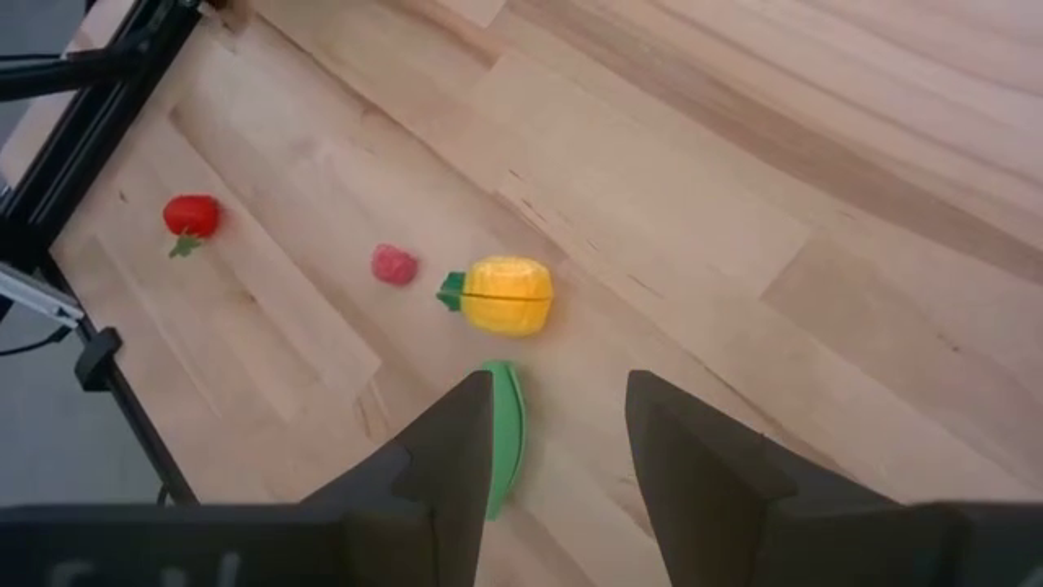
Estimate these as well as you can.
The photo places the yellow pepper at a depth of 11.9 inches.
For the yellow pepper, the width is 1.7 inches.
